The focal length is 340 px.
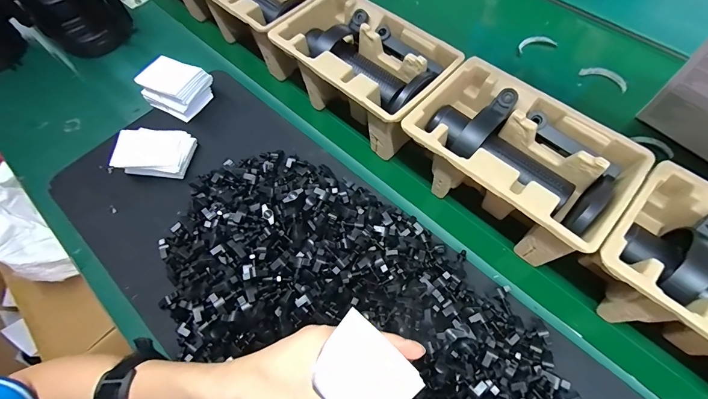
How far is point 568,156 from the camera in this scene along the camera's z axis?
0.378m

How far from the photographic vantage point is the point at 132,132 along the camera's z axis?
1.569 ft

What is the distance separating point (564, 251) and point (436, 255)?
12.8 centimetres

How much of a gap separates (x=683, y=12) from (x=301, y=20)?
0.885 metres

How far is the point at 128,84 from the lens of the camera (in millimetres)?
546

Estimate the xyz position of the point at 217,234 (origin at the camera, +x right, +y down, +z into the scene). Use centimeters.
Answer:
(-15.5, 4.0, 38.7)

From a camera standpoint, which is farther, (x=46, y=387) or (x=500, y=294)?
(x=500, y=294)

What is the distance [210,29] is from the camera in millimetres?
667

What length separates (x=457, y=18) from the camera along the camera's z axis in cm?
92.7

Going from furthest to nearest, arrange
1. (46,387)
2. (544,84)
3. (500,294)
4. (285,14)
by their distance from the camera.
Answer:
(544,84)
(285,14)
(500,294)
(46,387)

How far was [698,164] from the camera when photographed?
484 millimetres

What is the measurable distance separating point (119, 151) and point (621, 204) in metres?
0.591

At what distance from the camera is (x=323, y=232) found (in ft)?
1.315

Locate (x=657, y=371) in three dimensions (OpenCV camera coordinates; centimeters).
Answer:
(33.8, 19.1, 38.2)

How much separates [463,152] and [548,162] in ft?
0.340

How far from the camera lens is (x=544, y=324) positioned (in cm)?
37.0

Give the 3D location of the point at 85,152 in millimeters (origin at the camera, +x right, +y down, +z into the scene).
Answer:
(-398, -70, 507)

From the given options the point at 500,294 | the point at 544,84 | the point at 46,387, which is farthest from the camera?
the point at 544,84

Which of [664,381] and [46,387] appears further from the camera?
[664,381]

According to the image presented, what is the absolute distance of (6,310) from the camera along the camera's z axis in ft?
3.417

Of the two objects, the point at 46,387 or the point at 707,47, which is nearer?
the point at 46,387

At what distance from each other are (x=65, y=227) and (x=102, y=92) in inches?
8.89
